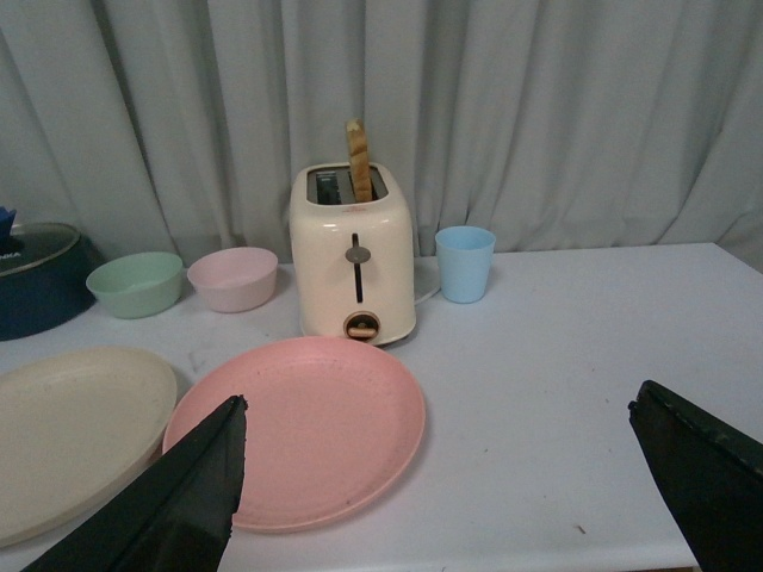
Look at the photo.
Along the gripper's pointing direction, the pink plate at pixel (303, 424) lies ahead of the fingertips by 0.25 m.
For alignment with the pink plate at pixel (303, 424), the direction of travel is left.
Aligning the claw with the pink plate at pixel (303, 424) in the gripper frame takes 0.08 m left and 0.27 m down.
